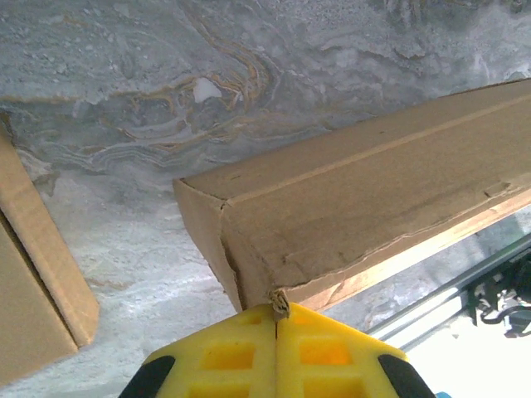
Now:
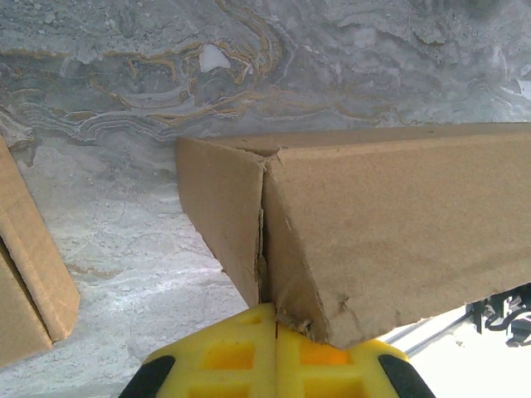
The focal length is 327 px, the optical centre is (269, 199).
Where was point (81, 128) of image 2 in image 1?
[93, 160]
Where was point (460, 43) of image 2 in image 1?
[440, 54]
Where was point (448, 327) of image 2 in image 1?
[444, 321]
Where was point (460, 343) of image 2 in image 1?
[457, 336]
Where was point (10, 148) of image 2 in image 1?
[34, 181]
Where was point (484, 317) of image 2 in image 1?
[479, 311]
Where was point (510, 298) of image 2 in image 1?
[504, 291]
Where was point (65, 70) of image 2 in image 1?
[77, 112]
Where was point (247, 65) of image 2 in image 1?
[237, 93]
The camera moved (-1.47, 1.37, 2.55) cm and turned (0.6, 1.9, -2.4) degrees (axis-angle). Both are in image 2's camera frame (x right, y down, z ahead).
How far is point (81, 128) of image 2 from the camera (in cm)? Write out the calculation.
Match in image 1: (93, 160)
Lens distortion: small
Without the rotation = (93, 160) rotated by (-0.6, -1.9, 2.4) degrees = (81, 155)
Parallax in y = 155 - 128 = 27 px
Pixels from centre = 155 - 199 = -44 px
Depth = (focal length × move down - pixels from centre × move ahead) / parallax = (327 × 1.37 - (-44) × 2.55) / 27 = (447.99 - (-112.2)) / 27 = 560.19 / 27 = 20.7 cm
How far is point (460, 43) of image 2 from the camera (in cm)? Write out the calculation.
Match in image 1: (440, 54)
Lens distortion: small
Without the rotation = (440, 54) rotated by (-0.6, -1.9, 2.4) degrees = (431, 67)
Parallax in x = 431 - 460 = -29 px
Pixels from centre = 431 - 269 = 162 px
Depth = (focal length × move right - pixels from centre × move ahead) / parallax = (327 × (-1.47) - 162 × 2.55) / (-29) = (-480.69 - 413.1) / (-29) = -893.79 / (-29) = 30.8 cm
